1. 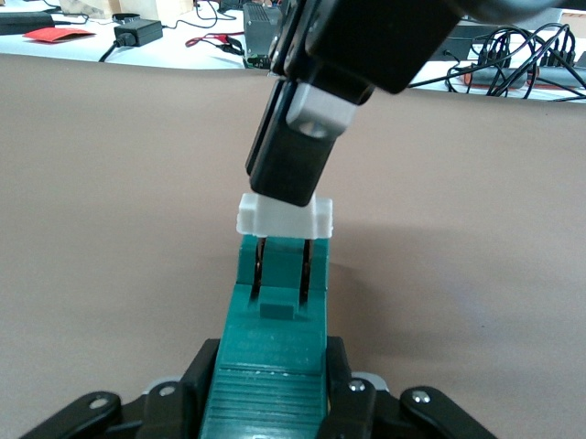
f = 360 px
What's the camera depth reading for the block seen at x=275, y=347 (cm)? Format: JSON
{"estimate_cm": 13.4}
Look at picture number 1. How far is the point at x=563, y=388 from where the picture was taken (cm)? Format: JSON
{"estimate_cm": 16.2}
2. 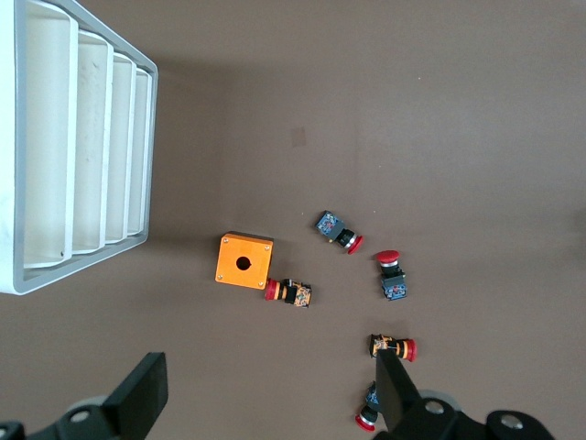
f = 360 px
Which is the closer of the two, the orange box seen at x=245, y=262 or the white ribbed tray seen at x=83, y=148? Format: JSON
{"estimate": "white ribbed tray"}
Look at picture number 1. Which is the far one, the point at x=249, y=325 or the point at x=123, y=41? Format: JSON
{"estimate": "point at x=123, y=41"}
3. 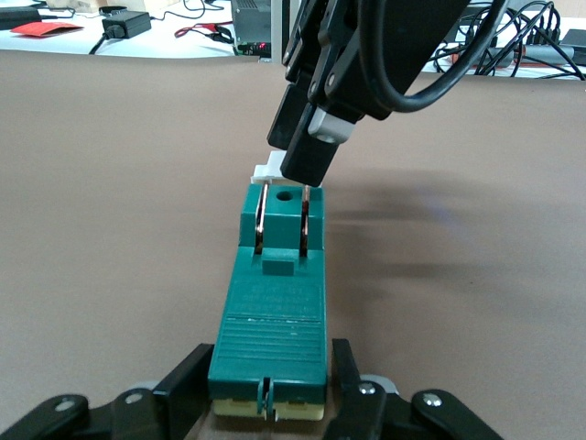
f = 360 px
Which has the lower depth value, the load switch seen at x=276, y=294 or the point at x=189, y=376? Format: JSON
{"estimate": "point at x=189, y=376"}
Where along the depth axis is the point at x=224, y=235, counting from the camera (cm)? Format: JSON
{"estimate_cm": 22.4}
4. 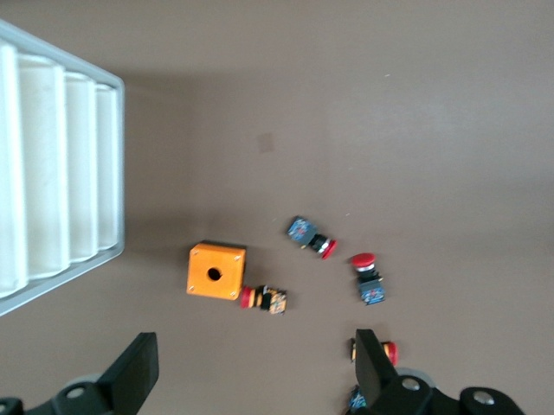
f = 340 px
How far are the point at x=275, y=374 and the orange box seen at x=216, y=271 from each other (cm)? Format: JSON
{"estimate_cm": 22.8}
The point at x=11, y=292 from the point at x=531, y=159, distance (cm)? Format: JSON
{"estimate_cm": 71.9}
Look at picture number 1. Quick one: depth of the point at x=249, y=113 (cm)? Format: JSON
{"estimate_cm": 40.3}
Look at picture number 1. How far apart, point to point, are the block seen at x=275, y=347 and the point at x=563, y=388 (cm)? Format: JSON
{"estimate_cm": 13.7}
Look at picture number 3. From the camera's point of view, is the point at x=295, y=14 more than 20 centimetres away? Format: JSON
{"estimate": true}
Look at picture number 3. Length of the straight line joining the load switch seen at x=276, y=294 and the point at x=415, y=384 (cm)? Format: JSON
{"estimate_cm": 7.2}
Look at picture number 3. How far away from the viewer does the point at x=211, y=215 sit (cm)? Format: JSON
{"estimate_cm": 23.9}
